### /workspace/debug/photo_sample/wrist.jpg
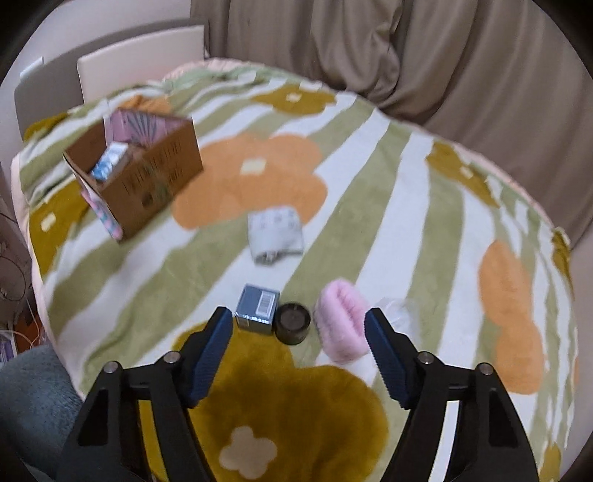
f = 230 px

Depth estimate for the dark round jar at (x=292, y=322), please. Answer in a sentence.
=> The depth is 8.4 inches.
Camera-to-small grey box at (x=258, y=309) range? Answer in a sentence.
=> I'd estimate 8.2 inches.
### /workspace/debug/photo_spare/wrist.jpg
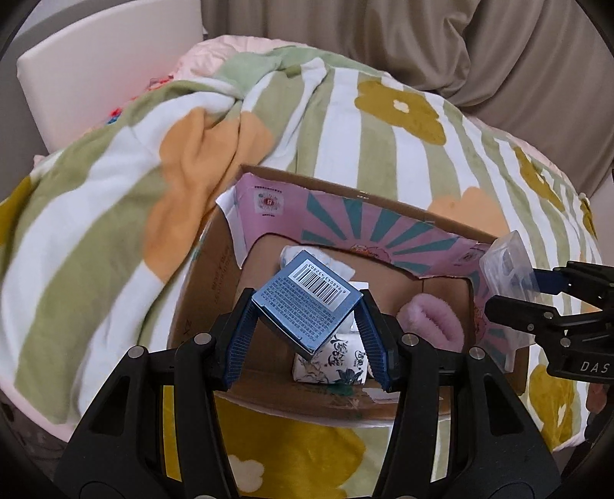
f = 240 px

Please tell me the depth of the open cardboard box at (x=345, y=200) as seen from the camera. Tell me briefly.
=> Close to 7.8 inches.
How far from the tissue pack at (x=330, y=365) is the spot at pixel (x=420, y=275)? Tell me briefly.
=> Around 6.0 inches, point to point.
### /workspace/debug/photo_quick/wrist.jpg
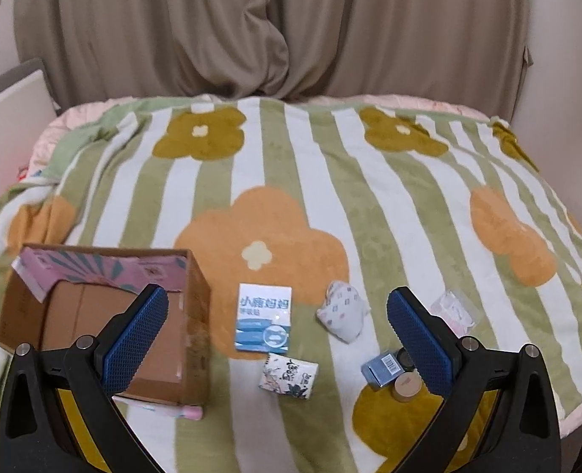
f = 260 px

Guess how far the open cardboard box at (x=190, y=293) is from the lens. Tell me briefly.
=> Depth: 9.8 inches.
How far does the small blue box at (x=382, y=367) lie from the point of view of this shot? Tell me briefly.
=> Roughly 10.7 inches from the viewpoint.
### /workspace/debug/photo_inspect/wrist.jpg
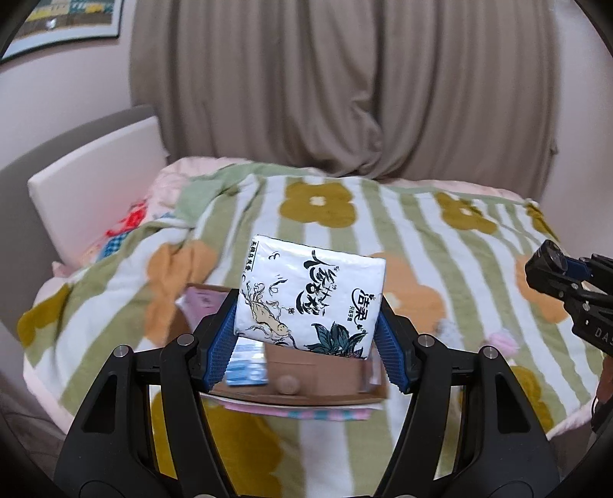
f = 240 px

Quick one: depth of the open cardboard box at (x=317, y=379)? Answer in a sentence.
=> It's roughly 13.2 inches from the lens.
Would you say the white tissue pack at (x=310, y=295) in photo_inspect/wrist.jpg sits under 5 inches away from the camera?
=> Yes
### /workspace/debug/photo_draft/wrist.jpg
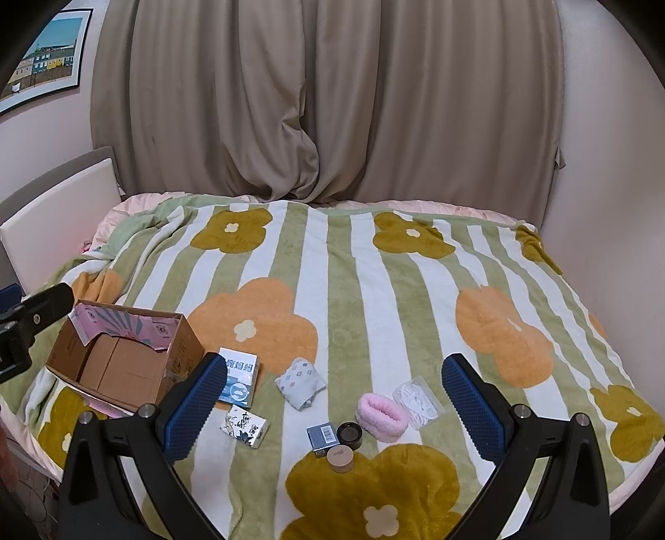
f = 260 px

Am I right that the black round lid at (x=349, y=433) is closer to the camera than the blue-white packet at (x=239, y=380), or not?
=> Yes
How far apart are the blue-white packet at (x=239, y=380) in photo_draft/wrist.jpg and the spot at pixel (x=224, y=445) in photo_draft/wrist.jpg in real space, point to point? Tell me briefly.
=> Best guess: 4.2 inches.
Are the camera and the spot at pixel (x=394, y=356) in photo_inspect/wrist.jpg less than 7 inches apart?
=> Yes
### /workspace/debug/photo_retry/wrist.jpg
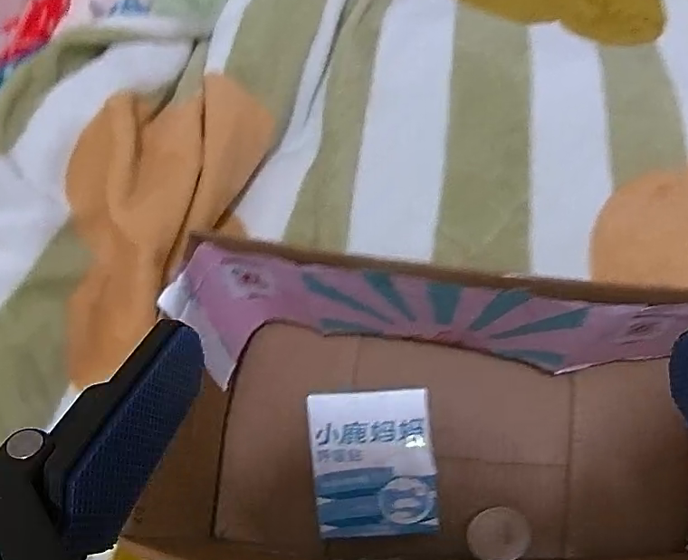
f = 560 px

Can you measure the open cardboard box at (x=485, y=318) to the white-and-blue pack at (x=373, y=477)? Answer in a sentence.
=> It comes to 4.2 inches.
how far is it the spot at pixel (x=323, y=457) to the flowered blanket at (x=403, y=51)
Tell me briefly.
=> approx 13.7 inches
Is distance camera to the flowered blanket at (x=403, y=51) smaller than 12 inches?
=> No
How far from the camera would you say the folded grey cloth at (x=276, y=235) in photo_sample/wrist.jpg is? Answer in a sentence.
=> I'd estimate 10.1 inches.
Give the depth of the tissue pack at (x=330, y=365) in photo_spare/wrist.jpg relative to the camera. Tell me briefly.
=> 6.7 inches or so.
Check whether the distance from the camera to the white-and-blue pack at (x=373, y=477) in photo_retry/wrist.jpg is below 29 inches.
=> Yes
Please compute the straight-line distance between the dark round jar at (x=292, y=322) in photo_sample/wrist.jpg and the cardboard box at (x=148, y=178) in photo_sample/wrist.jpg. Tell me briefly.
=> Just about 10.1 inches.
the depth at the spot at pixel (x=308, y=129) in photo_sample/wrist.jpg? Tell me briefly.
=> 18.4 inches or so.
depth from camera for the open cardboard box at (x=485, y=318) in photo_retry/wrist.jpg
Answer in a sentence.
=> It's about 11.7 inches away.
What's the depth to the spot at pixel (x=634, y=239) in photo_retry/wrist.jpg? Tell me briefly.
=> 14.6 inches from the camera.
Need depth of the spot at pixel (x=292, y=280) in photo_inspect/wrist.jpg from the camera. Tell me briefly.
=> Roughly 3.8 inches.
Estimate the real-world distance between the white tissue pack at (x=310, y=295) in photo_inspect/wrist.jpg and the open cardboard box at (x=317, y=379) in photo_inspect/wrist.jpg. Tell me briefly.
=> Straight line: 12.7 inches.
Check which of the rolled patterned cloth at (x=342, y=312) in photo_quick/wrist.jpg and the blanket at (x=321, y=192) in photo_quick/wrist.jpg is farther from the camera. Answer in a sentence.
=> My answer is the blanket.
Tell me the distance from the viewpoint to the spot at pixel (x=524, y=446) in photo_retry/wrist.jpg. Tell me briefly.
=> 12.5 inches or so.
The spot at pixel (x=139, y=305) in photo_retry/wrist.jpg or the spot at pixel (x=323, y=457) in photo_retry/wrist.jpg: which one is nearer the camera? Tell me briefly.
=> The spot at pixel (x=323, y=457) in photo_retry/wrist.jpg, it seems.
